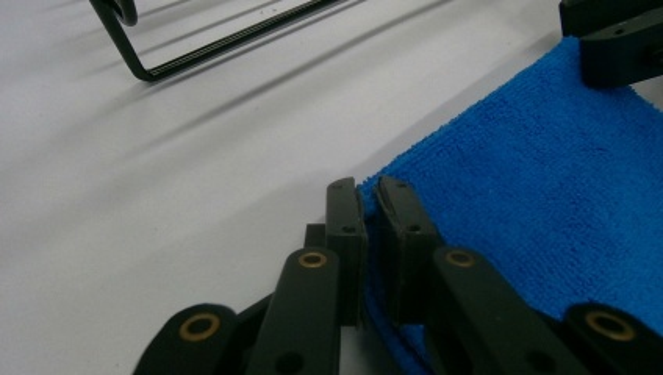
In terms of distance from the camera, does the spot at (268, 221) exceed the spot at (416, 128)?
no
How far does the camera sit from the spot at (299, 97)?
about 132 mm
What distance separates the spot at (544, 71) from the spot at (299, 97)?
about 97 mm
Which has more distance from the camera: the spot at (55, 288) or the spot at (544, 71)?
the spot at (544, 71)
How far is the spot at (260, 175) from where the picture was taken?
about 117 mm
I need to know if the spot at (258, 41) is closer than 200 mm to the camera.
yes
